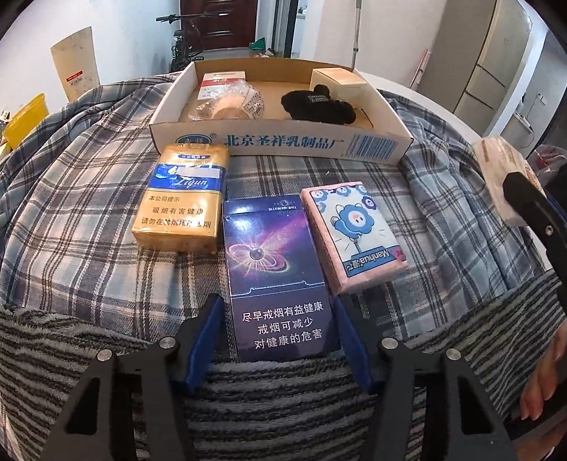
The 3D distance between the surface at (x=319, y=277) and the surface at (x=372, y=257) comes to 3.5cm.
Of the surface at (x=192, y=257) and the surface at (x=97, y=165), the camera is farther from the surface at (x=97, y=165).
The estimated distance from the surface at (x=239, y=317) to the surface at (x=190, y=322) is 2.5cm.
The surface at (x=239, y=317) is at a depth of 10.2cm.
The direct distance between the surface at (x=97, y=165) and the surface at (x=414, y=99) works out to 58.1cm.
From the lens, the surface at (x=372, y=257) is about 12.5cm away.
